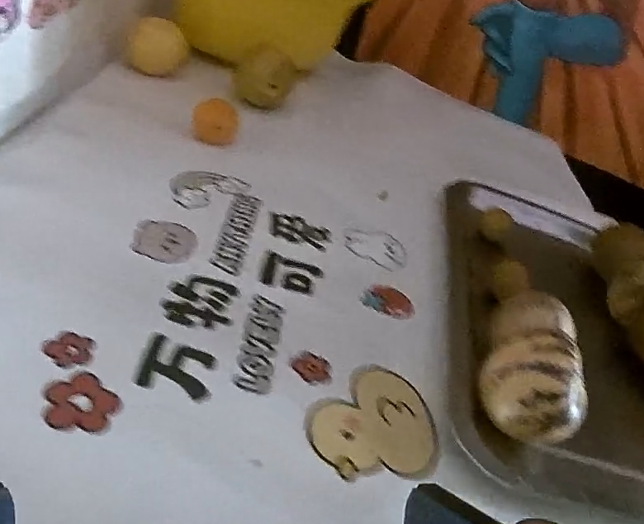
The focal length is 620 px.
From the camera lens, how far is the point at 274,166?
1.443 feet

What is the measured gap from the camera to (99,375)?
237 mm

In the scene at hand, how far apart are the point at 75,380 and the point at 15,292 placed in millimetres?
62

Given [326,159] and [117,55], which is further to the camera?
[117,55]

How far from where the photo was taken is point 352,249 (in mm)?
376

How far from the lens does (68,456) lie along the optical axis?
20.1cm

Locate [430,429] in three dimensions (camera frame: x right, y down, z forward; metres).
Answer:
(0.051, 0.074, 0.269)

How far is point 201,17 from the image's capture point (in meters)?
0.557

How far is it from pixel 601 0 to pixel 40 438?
98.9cm

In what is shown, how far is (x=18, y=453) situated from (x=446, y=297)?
0.836 ft

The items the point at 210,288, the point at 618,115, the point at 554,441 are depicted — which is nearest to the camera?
the point at 554,441

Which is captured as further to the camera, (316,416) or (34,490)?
(316,416)

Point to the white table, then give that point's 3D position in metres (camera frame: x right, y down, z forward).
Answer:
(7, 296), at (-0.145, 0.013, 0.256)

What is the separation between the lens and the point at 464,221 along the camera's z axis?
0.447 metres

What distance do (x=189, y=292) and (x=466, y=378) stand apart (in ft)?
0.468

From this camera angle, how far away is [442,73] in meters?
0.959

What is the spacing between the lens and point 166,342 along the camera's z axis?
26.4cm

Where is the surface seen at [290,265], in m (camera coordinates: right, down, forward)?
(-0.018, 0.002, 0.342)
